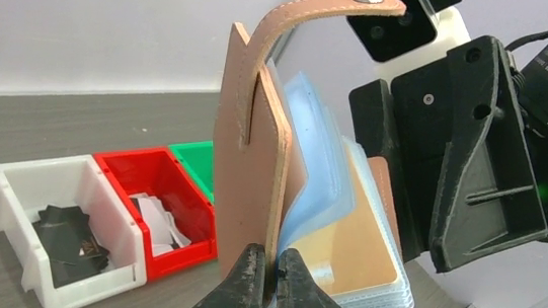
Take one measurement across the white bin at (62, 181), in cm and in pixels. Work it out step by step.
Actual span ≈ 18.4 cm
Edge pixels: (42, 160), (93, 302)
Apparent span = √((93 − 42)² + (302 − 160)²) = 151 px
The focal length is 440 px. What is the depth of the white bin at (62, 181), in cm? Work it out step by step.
Depth = focal length × actual span ÷ apparent span = 440 × 18.4 ÷ 151 = 53.6 cm
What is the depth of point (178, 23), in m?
0.84
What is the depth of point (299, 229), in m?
0.14
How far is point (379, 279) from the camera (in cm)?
14.9
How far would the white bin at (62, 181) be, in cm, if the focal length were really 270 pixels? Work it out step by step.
Depth = focal length × actual span ÷ apparent span = 270 × 18.4 ÷ 151 = 32.9 cm
